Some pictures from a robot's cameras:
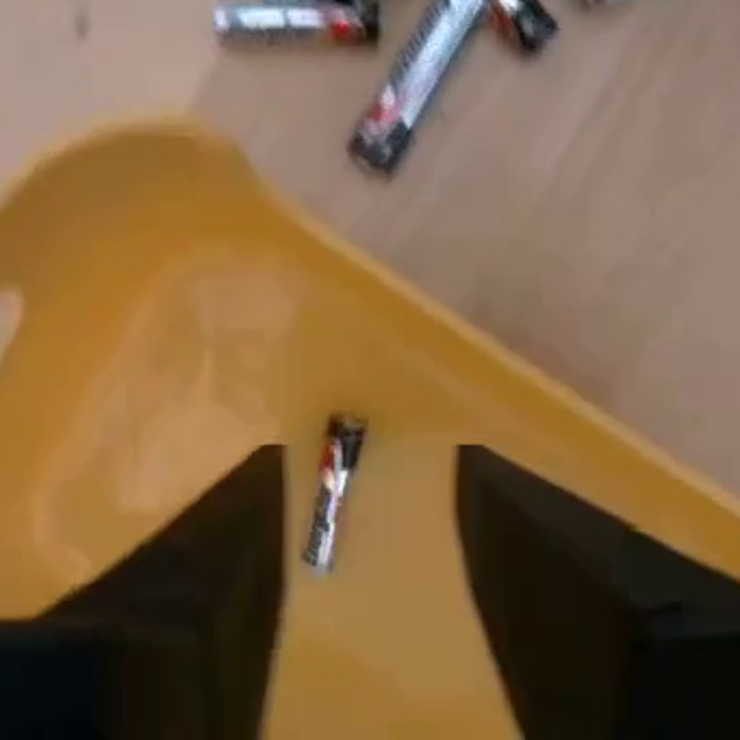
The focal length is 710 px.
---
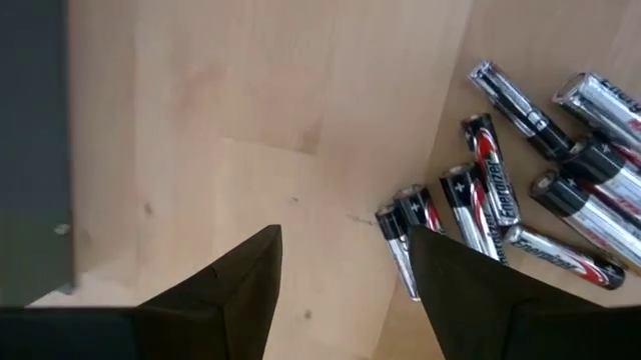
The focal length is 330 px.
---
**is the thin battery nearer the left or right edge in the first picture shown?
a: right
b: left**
b

